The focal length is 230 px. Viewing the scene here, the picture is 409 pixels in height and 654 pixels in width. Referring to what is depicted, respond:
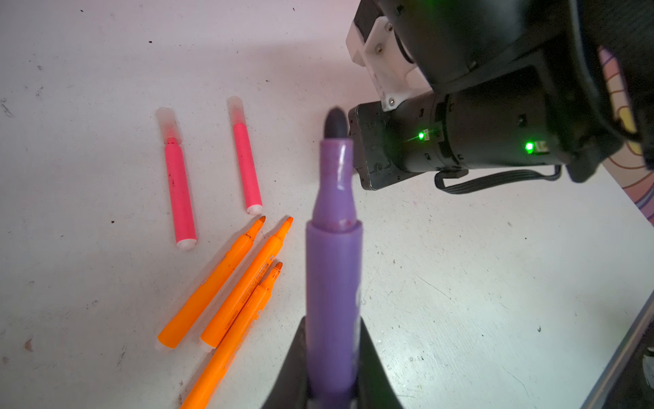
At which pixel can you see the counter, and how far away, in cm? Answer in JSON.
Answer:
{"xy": [496, 283], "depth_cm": 28.1}

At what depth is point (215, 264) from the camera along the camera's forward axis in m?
0.208

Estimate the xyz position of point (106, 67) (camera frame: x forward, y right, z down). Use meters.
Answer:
(0.249, -0.244, -0.136)

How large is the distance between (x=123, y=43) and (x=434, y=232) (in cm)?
42.5

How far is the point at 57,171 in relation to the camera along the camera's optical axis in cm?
20.2

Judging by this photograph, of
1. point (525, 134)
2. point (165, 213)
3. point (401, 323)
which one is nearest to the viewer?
point (525, 134)

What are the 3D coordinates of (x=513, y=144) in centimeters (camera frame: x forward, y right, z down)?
(11.5, 9.3, -2.7)

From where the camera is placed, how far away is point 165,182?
8.76 inches

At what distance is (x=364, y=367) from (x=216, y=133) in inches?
10.19

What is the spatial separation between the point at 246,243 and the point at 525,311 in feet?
1.094

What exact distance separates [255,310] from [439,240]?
0.221 metres

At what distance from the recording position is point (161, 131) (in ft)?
0.785

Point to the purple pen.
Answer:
[332, 265]

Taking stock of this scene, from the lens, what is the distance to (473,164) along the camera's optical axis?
14.2 centimetres

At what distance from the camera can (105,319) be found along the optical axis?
0.574 feet

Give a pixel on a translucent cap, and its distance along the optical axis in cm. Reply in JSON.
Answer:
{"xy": [169, 123], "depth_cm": 24.4}

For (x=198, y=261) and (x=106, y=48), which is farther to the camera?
(x=106, y=48)

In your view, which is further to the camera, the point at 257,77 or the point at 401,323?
the point at 257,77

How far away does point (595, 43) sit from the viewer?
8.8 centimetres

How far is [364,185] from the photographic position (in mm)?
193
